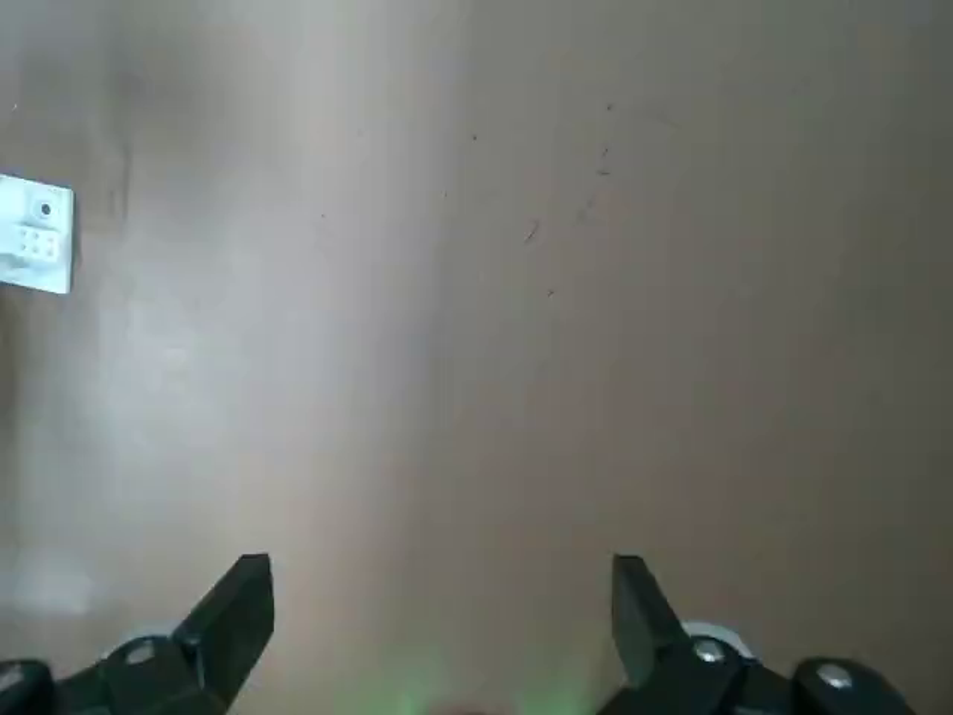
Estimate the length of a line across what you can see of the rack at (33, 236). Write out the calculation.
True size ≈ 10.0 cm
Edges: (37, 182), (37, 289)
Apparent size = 289 − 182 = 107 px
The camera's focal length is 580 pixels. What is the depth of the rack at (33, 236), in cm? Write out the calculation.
Depth = focal length × true size ÷ apparent size = 580 × 10.0 ÷ 107 = 54.2 cm
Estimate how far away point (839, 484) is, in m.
0.59
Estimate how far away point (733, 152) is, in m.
0.52
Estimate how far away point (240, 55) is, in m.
0.50
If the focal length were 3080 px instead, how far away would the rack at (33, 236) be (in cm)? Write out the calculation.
Depth = focal length × true size ÷ apparent size = 3080 × 10.0 ÷ 107 = 287.9 cm
